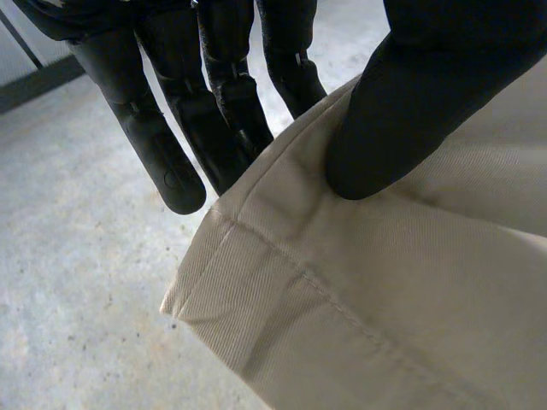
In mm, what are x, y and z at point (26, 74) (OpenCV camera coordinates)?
(-836, -449, 1120)

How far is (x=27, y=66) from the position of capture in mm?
1115

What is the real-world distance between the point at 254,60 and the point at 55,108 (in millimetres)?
660

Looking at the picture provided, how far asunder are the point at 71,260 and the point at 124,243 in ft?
0.371

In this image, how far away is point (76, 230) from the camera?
2.398ft

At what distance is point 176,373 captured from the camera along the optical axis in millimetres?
511

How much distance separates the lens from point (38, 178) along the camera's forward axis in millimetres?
865

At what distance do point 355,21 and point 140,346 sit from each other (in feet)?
3.717

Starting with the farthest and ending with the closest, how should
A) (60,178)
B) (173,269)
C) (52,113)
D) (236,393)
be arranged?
(52,113) > (60,178) > (173,269) > (236,393)

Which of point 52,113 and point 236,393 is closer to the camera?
point 236,393

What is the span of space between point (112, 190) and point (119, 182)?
0.025 metres

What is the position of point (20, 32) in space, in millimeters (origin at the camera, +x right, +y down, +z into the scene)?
(-817, -563, 1071)

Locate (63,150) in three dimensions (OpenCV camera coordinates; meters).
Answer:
(-0.586, -0.159, 0.926)

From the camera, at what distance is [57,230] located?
0.741m

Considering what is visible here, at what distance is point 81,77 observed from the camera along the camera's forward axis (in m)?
1.182

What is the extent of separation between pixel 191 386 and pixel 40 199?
61.9cm

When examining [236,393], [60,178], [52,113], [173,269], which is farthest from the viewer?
[52,113]

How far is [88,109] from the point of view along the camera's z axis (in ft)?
3.410

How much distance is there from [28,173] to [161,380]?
0.707m

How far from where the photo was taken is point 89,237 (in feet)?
2.337

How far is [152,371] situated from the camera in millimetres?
520

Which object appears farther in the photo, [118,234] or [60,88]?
[60,88]

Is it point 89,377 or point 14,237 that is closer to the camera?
point 89,377
